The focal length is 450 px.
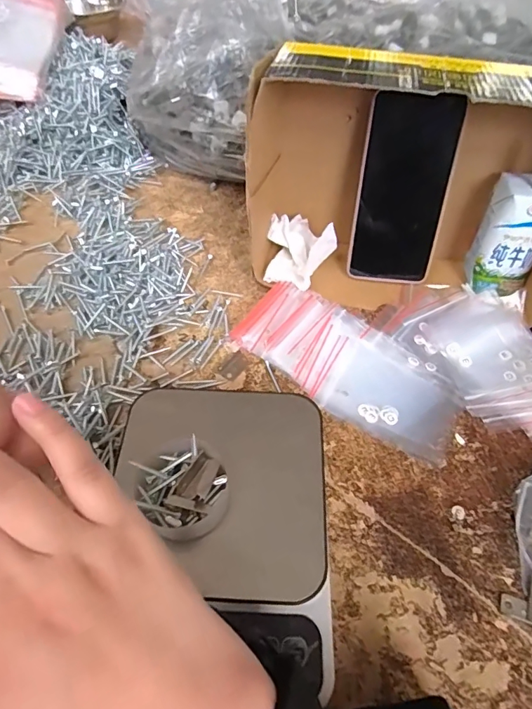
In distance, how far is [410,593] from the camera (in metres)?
0.292

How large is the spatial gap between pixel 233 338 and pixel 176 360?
0.054 metres

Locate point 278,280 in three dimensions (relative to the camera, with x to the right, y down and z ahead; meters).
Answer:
(0.013, -0.072, 0.436)

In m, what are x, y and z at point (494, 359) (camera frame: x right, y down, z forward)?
(0.200, 0.004, 0.396)

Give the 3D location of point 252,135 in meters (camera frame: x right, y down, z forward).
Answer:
(-0.010, -0.167, 0.343)

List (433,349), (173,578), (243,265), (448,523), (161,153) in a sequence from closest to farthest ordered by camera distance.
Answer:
1. (173,578)
2. (448,523)
3. (433,349)
4. (243,265)
5. (161,153)

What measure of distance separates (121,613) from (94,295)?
1.032 ft

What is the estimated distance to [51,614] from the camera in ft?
0.470

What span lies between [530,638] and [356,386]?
0.651ft

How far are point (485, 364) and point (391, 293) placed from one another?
0.110m

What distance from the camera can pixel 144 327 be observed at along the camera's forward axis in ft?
1.345

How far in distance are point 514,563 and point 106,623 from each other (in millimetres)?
275

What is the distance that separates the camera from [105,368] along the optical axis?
38.9 centimetres

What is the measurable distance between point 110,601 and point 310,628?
0.153 m

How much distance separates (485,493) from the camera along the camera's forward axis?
334 mm

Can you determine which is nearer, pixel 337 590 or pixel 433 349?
pixel 337 590

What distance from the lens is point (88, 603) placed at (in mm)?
151

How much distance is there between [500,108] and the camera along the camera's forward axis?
0.367 m

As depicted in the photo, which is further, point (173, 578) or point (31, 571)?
point (173, 578)

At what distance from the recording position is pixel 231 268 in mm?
469

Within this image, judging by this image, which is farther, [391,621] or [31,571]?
[391,621]

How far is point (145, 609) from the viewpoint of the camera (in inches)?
6.33

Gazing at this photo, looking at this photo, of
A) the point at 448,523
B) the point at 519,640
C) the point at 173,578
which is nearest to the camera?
the point at 173,578
